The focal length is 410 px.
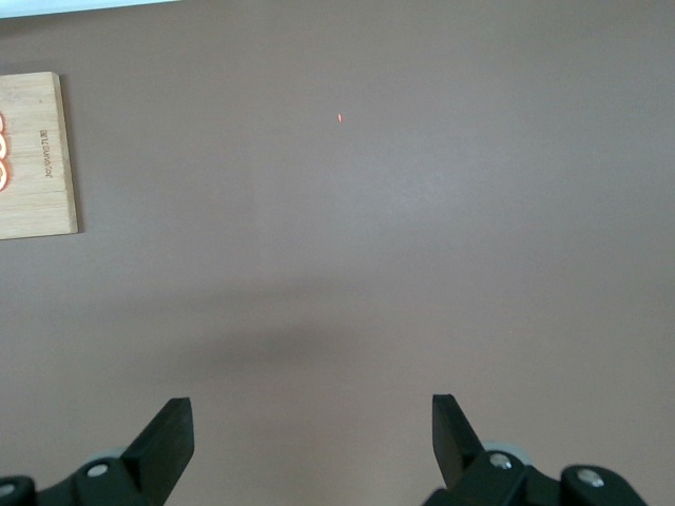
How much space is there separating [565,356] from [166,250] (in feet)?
2.057

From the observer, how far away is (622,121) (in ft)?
1.914

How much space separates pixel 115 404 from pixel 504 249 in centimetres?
64.6

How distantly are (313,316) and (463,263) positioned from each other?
0.781 ft

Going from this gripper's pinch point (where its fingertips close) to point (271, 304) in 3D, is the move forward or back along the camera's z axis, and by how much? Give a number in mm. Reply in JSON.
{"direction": "forward", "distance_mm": 454}

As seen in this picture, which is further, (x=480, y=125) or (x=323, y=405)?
(x=323, y=405)

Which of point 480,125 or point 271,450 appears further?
point 271,450

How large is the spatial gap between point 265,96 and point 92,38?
267 millimetres

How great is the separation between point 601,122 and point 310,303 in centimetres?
49.9

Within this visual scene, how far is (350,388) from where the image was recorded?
0.627 m

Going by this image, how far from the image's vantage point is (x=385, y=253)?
0.608m

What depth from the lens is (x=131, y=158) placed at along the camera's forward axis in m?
0.603

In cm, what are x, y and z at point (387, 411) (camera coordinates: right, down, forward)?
(7.3, 24.3, 62.9)

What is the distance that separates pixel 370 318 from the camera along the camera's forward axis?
0.617m

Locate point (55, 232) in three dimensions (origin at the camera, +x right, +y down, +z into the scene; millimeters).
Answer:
(-425, -33, 603)

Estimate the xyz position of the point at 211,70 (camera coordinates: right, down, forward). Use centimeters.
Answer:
(-18.7, -26.9, 59.0)

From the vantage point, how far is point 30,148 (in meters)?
0.592

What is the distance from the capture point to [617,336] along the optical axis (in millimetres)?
611

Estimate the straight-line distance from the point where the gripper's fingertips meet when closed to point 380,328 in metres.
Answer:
0.463

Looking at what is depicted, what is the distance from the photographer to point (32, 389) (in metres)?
0.637

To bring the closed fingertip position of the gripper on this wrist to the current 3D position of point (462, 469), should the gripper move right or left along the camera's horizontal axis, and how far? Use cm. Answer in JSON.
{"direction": "right", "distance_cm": 4.6}

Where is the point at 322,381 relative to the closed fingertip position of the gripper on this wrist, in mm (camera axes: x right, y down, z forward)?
(-17, 135, 463)

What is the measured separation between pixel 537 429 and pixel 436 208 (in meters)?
0.377

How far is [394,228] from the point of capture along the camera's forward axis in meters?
0.605
